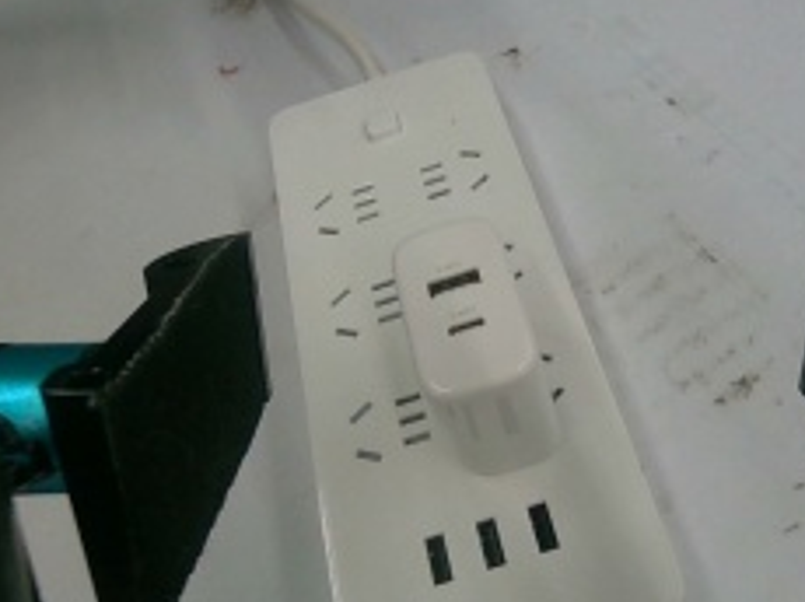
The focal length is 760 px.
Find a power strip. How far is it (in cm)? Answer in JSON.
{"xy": [498, 547], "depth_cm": 19.2}
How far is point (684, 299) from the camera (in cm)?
25.3
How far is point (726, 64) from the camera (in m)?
0.304
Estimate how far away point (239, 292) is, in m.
0.104
